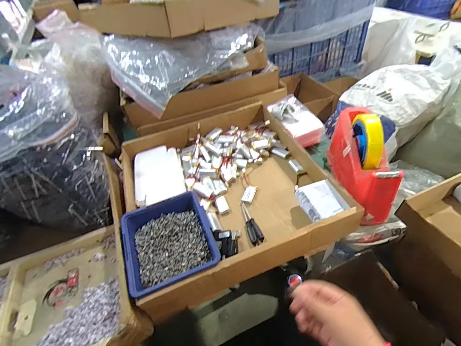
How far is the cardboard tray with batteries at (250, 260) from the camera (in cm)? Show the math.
Opposite edges: (137, 306), (361, 206)
Actual size ≈ 47.0 cm
Size in the image = sqrt((361 - 137)^2 + (306 - 206)^2) = 245 px
Focal length ≈ 250 px
Depth = focal length * actual size / size in the image = 250 * 47.0 / 245 = 48.0 cm
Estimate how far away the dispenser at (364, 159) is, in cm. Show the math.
Opposite edges: (341, 111), (386, 221)
Actual size ≈ 20.5 cm
Size in the image = sqrt((386 - 341)^2 + (221 - 111)^2) = 119 px
Depth = focal length * actual size / size in the image = 250 * 20.5 / 119 = 43.1 cm
